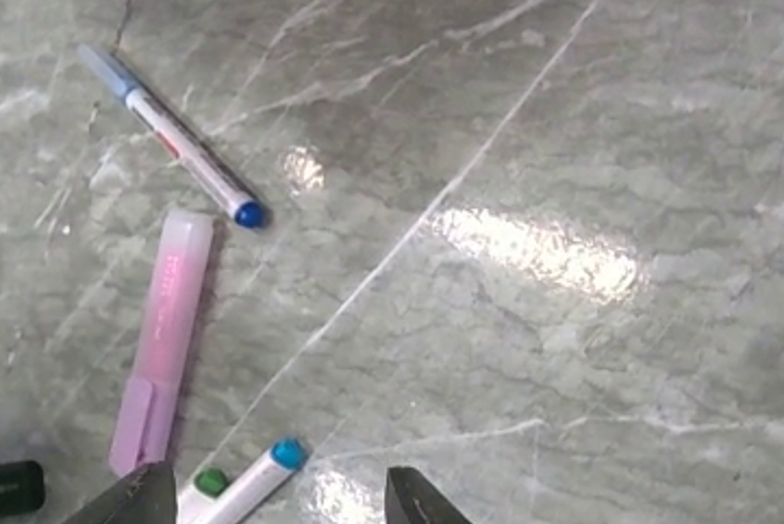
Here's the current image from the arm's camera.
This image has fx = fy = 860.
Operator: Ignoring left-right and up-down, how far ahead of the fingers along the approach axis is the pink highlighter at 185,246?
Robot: 19.0 cm
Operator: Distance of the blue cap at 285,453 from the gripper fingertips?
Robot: 18.1 cm
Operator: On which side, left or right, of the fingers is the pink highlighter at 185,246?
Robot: Left
